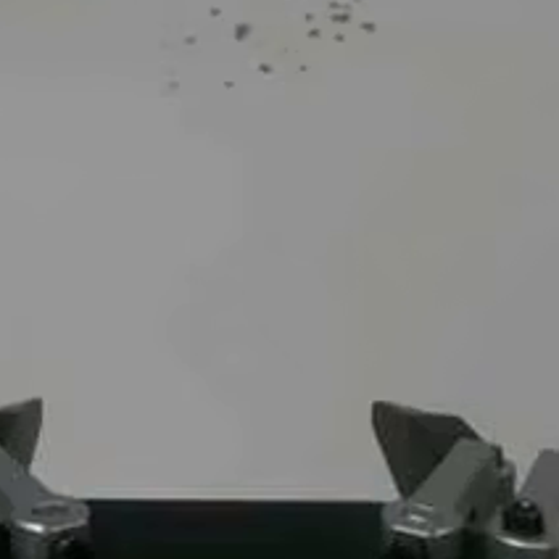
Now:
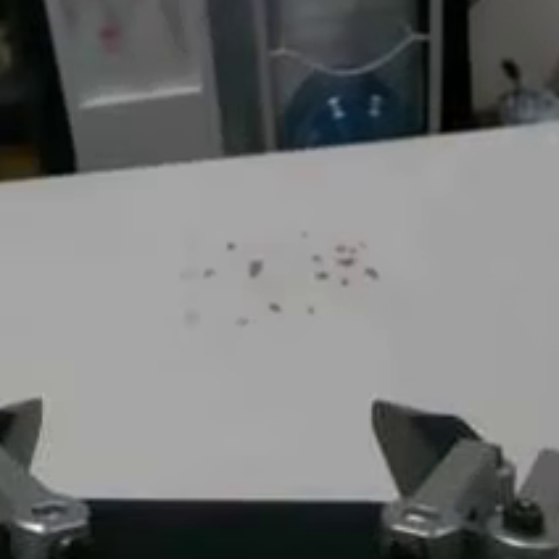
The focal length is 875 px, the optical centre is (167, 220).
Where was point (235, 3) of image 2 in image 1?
out of view
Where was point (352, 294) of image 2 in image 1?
[347, 48]
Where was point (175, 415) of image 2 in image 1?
[161, 180]
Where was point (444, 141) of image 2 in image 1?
out of view
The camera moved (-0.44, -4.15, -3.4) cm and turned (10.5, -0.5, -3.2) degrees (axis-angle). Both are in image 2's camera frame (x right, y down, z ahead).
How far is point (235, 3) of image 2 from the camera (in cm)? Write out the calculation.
Match in image 1: out of view, so can't triangulate
Estimated depth ≈ 193.9 cm
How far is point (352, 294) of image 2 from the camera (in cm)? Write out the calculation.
Match in image 1: (347, 48)
Lens distortion: small
With the camera's turn undone = (347, 48) rotated by (-10.5, 0.5, 3.2) degrees = (356, 221)
Shift in y = 221 − 294 = -73 px
Pixels from centre = 221 − 220 = 1 px
Depth = (focal length × move down − pixels from centre × move ahead) ÷ shift = (875 × (-4.15) − 1 × (-3.4)) ÷ (-73) = (-3631.25 − (-3.4)) ÷ (-73) = -3627.85 ÷ (-73) = 49.7 cm
